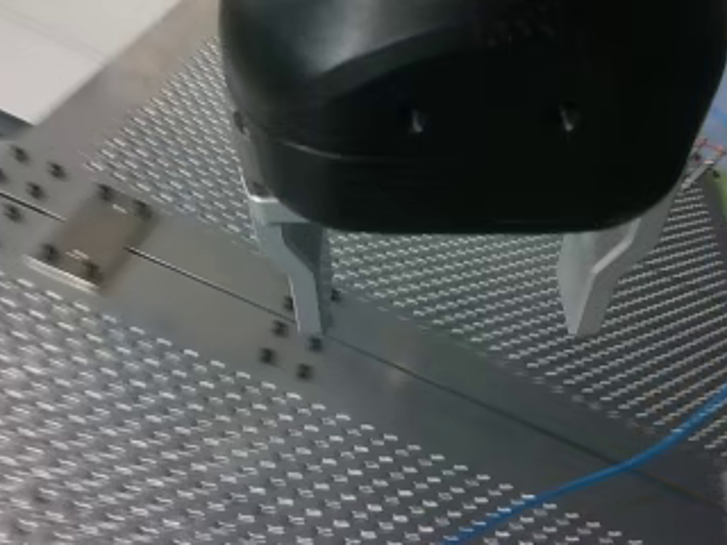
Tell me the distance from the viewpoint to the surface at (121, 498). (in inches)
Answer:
About 16.1 in.
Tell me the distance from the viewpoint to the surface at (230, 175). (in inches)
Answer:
About 25.4 in.
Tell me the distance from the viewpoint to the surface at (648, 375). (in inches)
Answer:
About 27.1 in.
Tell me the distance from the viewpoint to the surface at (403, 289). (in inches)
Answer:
About 24.8 in.
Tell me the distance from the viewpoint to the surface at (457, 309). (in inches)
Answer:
About 25.2 in.
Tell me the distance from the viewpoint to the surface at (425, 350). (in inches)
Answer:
About 23.2 in.
